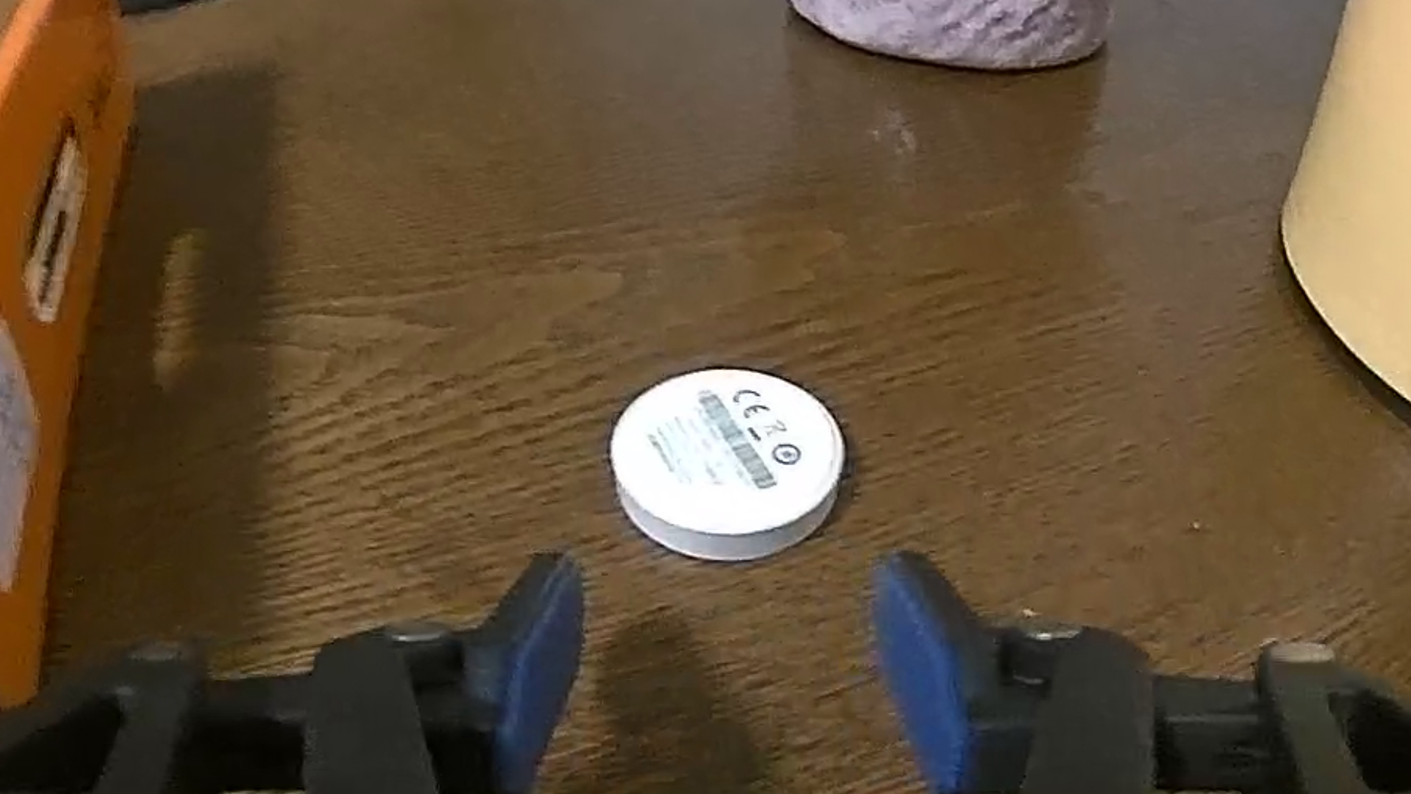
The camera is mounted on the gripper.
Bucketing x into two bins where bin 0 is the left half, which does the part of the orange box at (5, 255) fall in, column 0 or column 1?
Column 0
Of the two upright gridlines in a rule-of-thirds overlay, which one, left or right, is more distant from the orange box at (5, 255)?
Right
